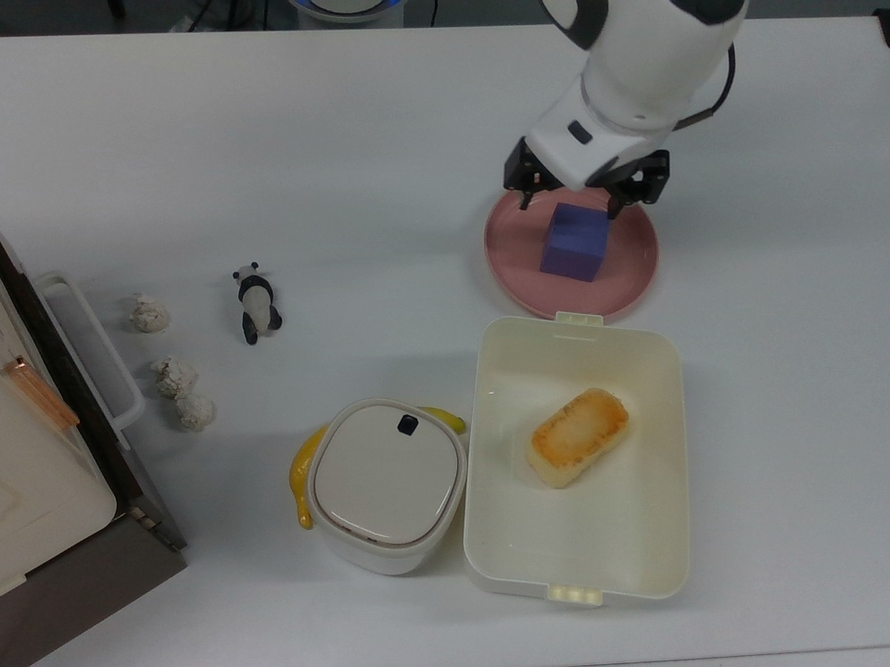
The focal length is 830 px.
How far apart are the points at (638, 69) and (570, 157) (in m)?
0.092
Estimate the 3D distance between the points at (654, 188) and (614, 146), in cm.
15.5
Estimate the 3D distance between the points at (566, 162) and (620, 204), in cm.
19.4
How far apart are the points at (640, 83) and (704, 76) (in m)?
0.045
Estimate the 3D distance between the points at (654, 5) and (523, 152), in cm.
23.7
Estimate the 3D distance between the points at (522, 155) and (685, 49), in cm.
22.6
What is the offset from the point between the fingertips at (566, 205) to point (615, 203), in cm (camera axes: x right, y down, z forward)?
4.5, 0.1, -2.0
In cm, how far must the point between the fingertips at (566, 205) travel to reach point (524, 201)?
5.2
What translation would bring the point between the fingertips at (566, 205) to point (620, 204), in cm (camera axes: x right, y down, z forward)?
4.7, 0.4, -3.4
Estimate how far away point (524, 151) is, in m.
0.757
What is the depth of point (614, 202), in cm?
83.8
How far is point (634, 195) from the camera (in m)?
0.811
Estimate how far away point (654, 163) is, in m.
0.765
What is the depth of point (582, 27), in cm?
60.3
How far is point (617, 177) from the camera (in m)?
0.725
